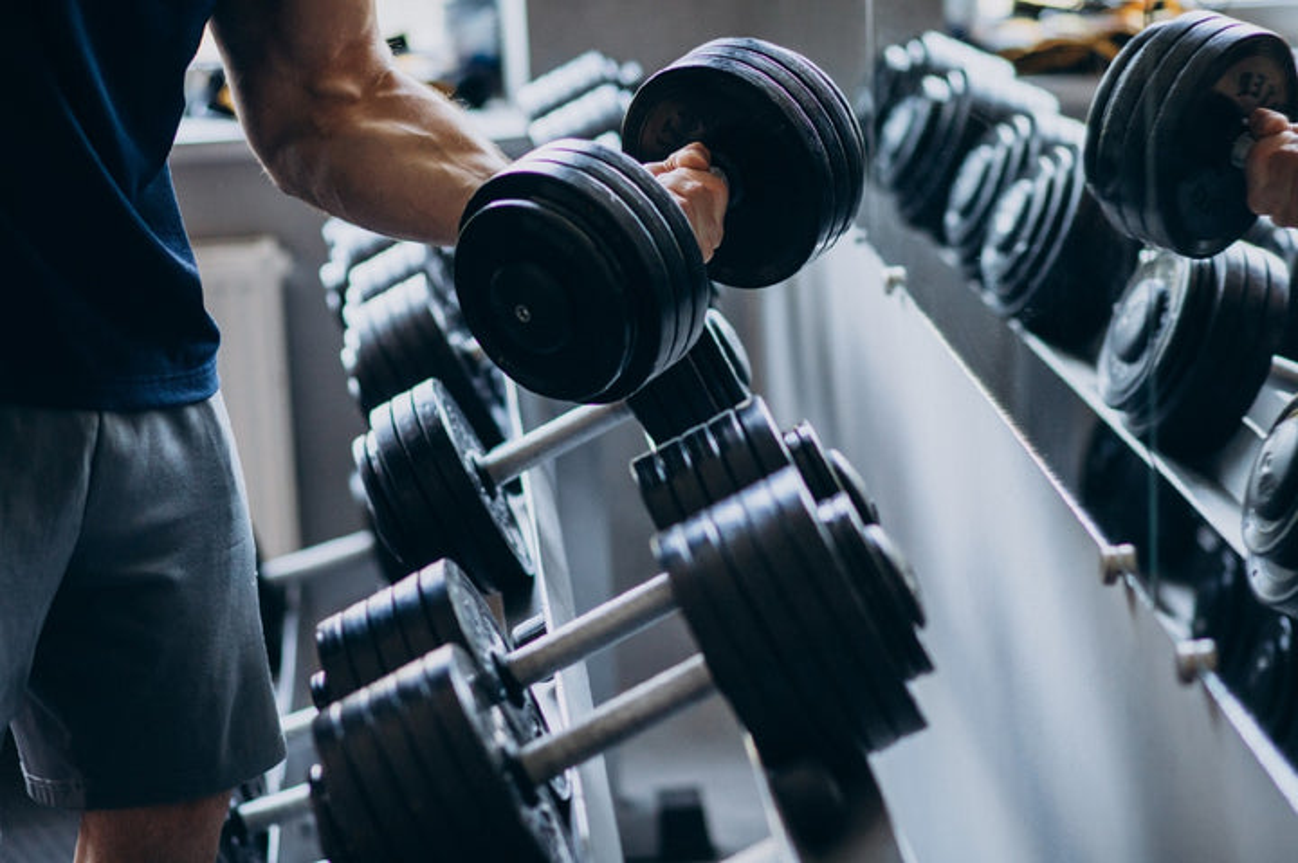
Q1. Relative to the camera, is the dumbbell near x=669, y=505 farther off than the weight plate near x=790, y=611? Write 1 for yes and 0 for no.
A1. 1

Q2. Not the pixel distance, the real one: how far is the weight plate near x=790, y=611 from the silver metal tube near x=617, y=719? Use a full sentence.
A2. Measured point to point, the weight plate near x=790, y=611 and the silver metal tube near x=617, y=719 are 0.5 feet apart.

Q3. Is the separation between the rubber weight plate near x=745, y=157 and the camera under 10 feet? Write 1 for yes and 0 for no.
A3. 1

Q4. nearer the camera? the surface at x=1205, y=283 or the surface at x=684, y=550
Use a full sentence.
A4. The surface at x=1205, y=283 and the surface at x=684, y=550 differ in depth, and the closer of them is the surface at x=684, y=550.

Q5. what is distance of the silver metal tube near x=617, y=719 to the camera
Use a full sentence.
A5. Measured from the camera, the silver metal tube near x=617, y=719 is 5.2 feet away.

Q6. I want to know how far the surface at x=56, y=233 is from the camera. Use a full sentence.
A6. From the lens, the surface at x=56, y=233 is about 5.1 feet away.

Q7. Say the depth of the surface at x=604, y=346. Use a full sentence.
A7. Measured from the camera, the surface at x=604, y=346 is 5.1 feet away.

